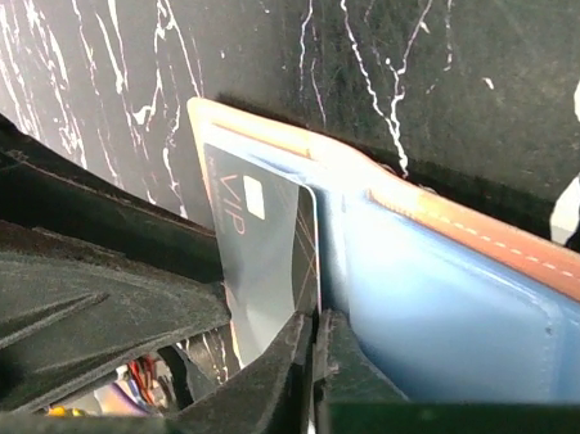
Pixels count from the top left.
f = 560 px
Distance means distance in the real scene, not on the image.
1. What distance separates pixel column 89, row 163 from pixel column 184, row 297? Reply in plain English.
The straight-line distance between pixel column 89, row 163 and pixel column 184, row 297 is 198 mm.
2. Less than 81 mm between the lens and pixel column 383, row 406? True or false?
True.
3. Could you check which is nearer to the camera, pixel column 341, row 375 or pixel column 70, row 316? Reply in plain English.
Comparing pixel column 341, row 375 and pixel column 70, row 316, the smaller distance from the camera belongs to pixel column 341, row 375.
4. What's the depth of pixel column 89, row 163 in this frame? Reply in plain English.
Judging by eye, pixel column 89, row 163 is 334 mm from the camera.
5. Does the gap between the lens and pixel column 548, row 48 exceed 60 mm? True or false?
True.
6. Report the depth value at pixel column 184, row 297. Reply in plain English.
The distance from the camera to pixel column 184, row 297 is 164 mm.
